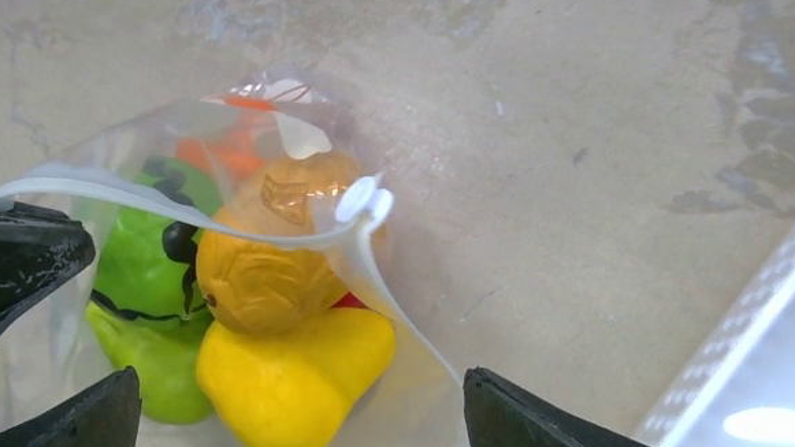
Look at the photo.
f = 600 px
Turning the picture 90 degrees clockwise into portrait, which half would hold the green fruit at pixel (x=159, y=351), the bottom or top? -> top
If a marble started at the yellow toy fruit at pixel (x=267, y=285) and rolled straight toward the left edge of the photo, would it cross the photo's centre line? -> no
